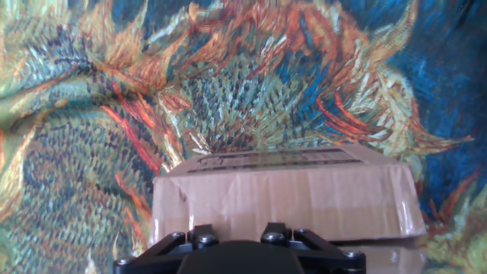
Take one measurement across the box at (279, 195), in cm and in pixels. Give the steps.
Real size ~ 20.4 cm
Edge pixels: (153, 201), (415, 189)
Size in the image = sqrt((415 - 153)**2 + (201 - 189)**2) = 262 px
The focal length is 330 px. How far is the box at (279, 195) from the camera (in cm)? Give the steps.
Distance = focal length * real size / size in the image = 330 * 20.4 / 262 = 25.7 cm
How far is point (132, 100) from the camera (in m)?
0.40
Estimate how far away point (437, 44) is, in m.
0.38
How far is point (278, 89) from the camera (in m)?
0.39
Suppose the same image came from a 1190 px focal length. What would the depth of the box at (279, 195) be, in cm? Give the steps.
Distance = focal length * real size / size in the image = 1190 * 20.4 / 262 = 92.7 cm
